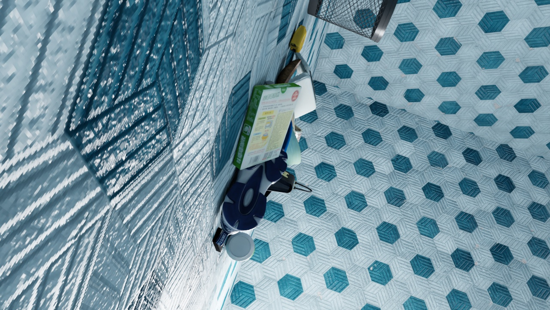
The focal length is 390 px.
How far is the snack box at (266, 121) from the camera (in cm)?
78.8
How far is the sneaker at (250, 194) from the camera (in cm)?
88.2
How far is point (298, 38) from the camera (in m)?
1.01
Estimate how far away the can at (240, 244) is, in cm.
125.1
